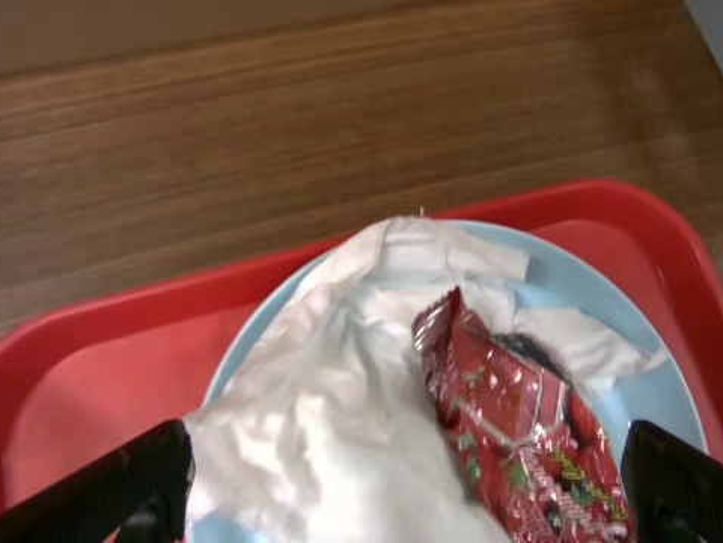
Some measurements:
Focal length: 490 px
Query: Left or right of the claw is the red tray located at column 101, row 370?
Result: Left
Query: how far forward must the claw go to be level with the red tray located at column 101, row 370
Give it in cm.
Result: ~8.2 cm
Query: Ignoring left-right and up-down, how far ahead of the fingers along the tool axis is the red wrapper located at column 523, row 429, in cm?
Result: ~6.4 cm
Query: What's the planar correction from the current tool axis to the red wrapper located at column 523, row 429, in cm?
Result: 4.2 cm to the right and 5.7 cm down
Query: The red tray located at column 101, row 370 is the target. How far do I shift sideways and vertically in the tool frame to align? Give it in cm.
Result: 12.0 cm to the left and 4.5 cm down
